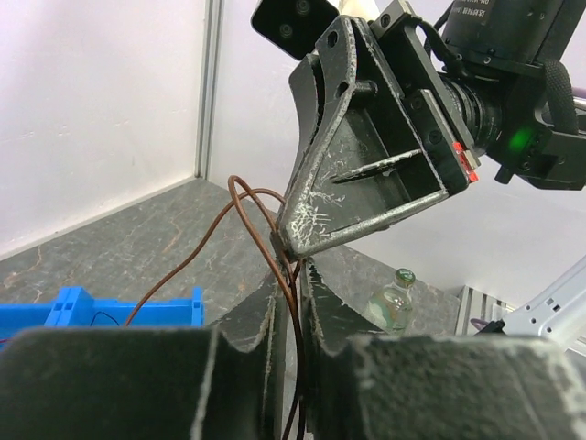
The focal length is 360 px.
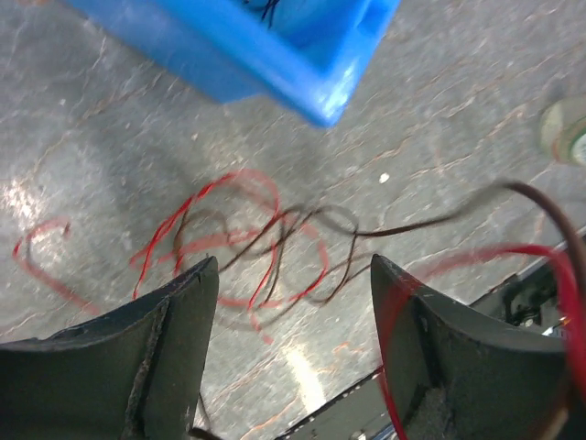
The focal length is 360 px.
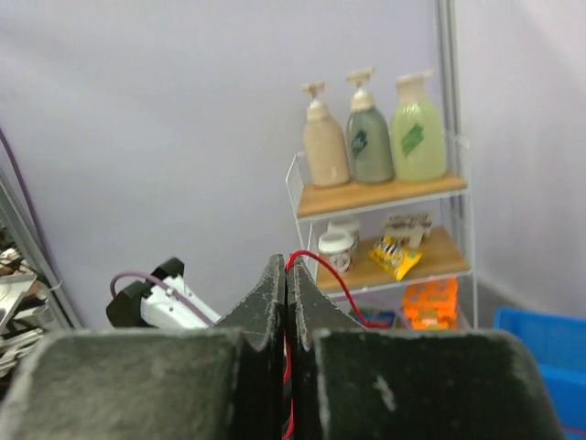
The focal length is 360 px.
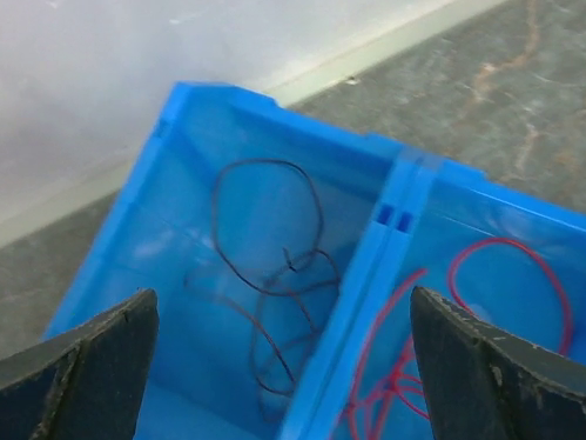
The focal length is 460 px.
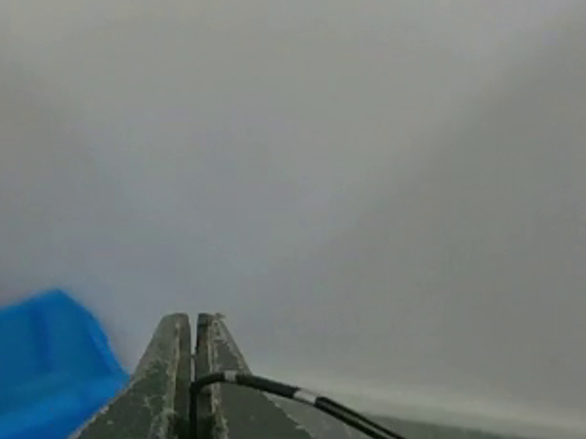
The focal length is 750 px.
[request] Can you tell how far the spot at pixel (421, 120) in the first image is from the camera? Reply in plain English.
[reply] Depth: 162 millimetres.
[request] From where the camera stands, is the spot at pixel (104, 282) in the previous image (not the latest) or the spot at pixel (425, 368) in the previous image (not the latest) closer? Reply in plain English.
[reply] The spot at pixel (425, 368) in the previous image (not the latest) is nearer.
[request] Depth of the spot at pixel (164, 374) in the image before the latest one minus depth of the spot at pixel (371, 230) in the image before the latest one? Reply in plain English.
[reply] It's 99 millimetres deeper.
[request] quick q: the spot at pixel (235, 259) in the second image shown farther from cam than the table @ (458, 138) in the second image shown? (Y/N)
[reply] N
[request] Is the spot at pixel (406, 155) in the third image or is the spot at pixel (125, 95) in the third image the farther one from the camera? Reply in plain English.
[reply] I think the spot at pixel (125, 95) in the third image.
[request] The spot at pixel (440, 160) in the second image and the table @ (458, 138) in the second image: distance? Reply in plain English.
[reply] About 25 millimetres apart.
